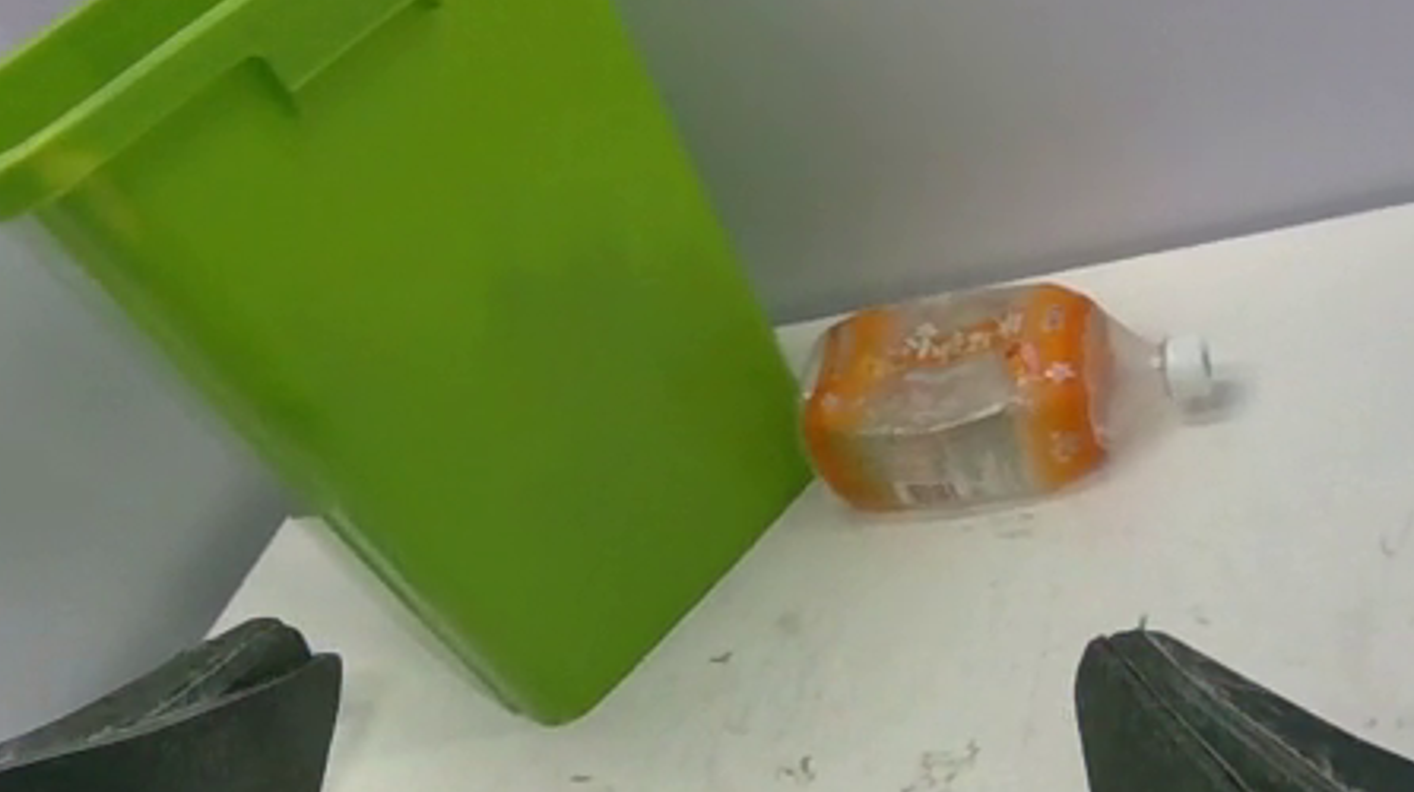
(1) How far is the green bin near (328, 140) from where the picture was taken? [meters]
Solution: I'd say 0.544 m.
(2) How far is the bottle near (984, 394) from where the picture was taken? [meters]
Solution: I'd say 0.658 m.
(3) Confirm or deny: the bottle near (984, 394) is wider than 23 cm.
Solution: No.
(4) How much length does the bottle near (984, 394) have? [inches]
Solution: Somewhere around 7.7 in.
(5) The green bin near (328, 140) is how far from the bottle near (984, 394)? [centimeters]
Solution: roughly 31.7 cm
